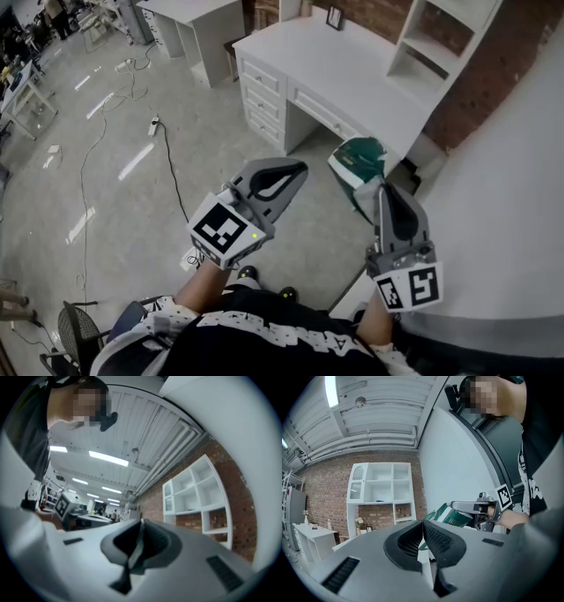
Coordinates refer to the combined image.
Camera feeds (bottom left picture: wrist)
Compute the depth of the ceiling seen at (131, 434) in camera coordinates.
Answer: 4.7 ft
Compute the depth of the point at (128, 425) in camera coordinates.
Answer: 4.1 ft
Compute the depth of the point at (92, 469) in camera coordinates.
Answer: 9.2 ft
